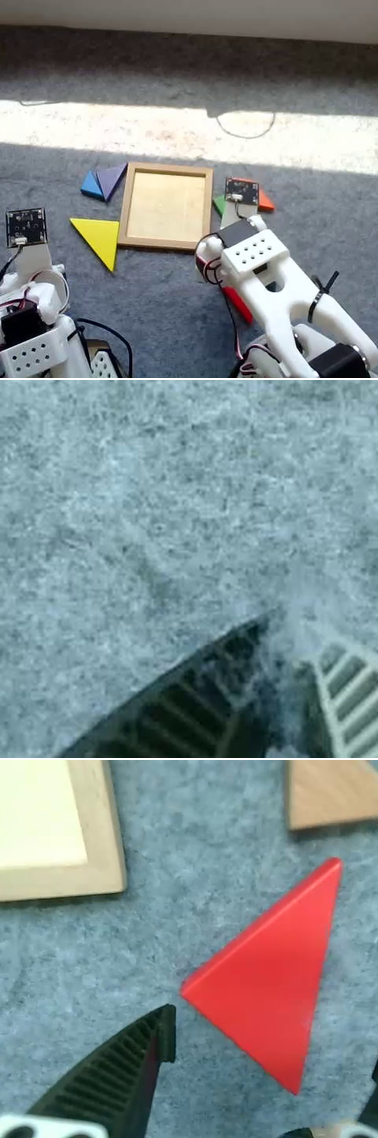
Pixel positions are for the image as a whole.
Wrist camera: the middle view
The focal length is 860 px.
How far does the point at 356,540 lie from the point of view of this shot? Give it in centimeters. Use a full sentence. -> The distance from the camera to the point at 356,540 is 13cm.
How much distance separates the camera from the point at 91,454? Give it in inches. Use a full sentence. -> The estimated depth of the point at 91,454 from the camera is 6in.
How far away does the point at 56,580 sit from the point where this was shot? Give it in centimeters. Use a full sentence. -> The camera is separated from the point at 56,580 by 15cm.
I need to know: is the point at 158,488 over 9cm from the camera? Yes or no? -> Yes.
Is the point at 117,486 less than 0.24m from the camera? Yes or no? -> Yes.
